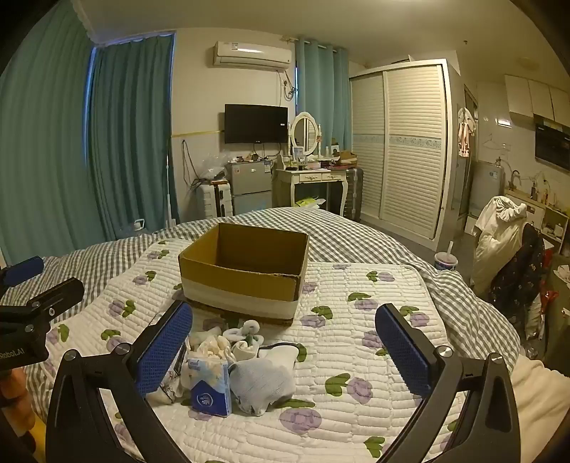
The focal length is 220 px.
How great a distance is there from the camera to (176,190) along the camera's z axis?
2.060 meters

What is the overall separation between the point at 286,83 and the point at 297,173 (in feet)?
3.988

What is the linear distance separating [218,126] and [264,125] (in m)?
0.511

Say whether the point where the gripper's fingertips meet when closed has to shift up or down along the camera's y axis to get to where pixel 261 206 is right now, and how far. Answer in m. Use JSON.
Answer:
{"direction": "up", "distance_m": 0.358}

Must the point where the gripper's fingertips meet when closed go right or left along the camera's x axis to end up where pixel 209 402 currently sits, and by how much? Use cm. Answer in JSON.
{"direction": "left", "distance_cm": 9.0}

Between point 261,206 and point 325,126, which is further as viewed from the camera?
point 325,126

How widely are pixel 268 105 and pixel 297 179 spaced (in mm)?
924

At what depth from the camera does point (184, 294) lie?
38.9cm

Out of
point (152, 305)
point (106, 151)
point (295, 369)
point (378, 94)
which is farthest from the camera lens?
point (378, 94)

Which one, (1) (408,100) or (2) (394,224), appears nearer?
(1) (408,100)

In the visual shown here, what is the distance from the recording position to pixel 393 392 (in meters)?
0.228

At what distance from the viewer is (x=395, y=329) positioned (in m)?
0.082

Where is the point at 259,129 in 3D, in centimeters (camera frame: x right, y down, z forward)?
(-27.1, -119.0, 218.2)

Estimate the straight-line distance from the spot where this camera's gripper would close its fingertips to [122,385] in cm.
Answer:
10.1

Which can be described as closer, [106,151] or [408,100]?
[106,151]

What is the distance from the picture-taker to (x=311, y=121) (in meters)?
2.389

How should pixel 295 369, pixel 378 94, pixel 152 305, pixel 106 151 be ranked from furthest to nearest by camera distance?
pixel 378 94, pixel 106 151, pixel 152 305, pixel 295 369

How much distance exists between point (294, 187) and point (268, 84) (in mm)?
1301

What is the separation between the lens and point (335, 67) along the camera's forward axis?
7.469 feet

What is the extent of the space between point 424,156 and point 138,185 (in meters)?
3.000

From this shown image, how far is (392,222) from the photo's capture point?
2.479 metres

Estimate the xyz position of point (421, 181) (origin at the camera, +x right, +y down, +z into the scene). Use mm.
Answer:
(1475, -618, 1975)

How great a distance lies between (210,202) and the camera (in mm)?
1866

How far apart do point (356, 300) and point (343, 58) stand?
3259 millimetres

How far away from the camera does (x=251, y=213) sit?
89.0cm

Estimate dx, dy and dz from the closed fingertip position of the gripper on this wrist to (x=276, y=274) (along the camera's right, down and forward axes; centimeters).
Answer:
(-1.3, 1.8, 21.0)

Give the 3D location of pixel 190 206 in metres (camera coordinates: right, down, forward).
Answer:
(-0.992, -0.343, 2.180)
